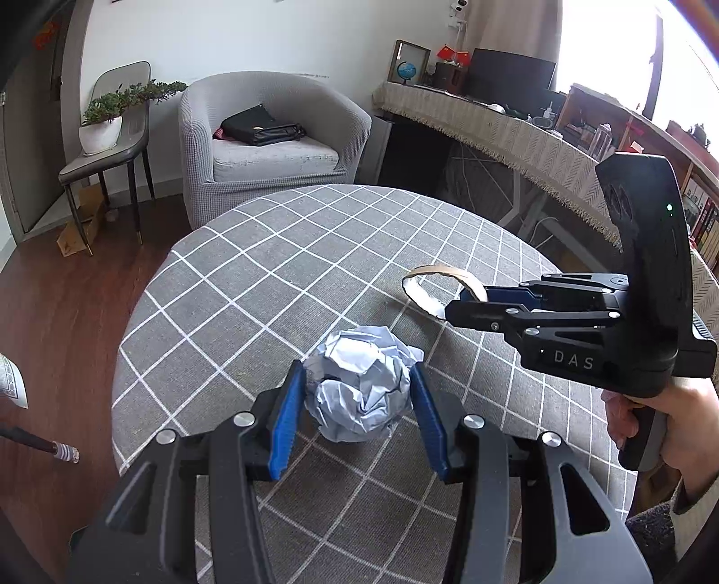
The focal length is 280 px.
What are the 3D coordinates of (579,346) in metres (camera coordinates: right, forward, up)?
(0.094, 0.088, -0.021)

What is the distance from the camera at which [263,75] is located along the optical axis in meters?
0.960

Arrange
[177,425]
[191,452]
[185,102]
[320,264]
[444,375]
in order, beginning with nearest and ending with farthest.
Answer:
[191,452], [177,425], [444,375], [320,264], [185,102]

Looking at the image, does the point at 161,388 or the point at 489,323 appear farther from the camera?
the point at 489,323

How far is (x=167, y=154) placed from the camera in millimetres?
1040

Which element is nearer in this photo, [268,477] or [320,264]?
[268,477]

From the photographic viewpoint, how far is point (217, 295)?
17.4 cm

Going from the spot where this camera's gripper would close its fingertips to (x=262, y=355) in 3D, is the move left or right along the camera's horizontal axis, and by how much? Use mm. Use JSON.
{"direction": "left", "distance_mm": 55}

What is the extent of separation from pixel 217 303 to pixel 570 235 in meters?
1.182

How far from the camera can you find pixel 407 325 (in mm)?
191

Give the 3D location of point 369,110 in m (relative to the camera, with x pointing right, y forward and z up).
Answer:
(0.075, 1.385, 1.123)

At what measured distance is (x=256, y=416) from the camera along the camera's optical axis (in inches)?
3.06

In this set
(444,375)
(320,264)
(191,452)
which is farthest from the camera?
(320,264)

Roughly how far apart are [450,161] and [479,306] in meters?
1.693

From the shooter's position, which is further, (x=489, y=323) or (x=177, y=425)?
(x=489, y=323)

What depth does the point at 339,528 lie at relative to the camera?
93 millimetres

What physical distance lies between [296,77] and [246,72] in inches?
9.84

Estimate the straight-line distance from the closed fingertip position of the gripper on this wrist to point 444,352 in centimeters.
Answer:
7.8

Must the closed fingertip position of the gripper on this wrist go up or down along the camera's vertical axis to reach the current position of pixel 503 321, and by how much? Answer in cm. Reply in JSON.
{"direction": "up", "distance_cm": 2.1}

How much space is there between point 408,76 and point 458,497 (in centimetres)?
176.8

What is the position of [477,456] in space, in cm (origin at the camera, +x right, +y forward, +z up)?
(3.2, 6.0, -4.3)

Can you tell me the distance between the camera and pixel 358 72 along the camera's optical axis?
1175 millimetres

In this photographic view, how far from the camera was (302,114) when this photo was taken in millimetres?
1029

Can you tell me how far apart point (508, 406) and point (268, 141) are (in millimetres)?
1118

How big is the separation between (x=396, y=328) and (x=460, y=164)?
164.1cm

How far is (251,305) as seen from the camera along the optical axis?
0.176 metres

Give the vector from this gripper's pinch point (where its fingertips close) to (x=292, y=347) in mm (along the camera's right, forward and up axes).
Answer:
(-38, 30, 5)
